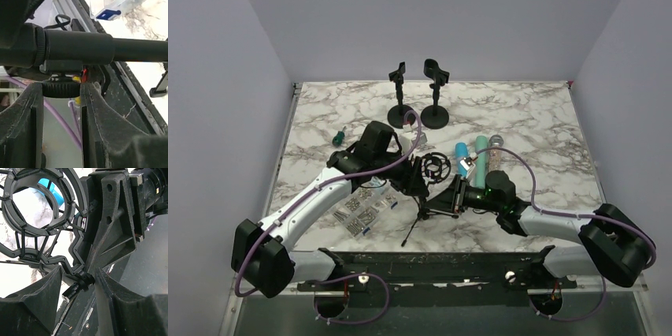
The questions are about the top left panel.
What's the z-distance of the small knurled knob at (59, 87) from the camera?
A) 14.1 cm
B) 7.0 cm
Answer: A
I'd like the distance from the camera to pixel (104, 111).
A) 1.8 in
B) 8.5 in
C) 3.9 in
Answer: C
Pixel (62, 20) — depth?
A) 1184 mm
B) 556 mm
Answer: B
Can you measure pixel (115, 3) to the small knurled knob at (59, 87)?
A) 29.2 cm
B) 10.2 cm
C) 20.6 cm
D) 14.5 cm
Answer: C
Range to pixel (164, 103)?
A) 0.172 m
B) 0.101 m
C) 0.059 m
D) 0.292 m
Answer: D
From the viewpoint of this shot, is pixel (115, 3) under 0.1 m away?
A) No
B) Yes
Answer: A
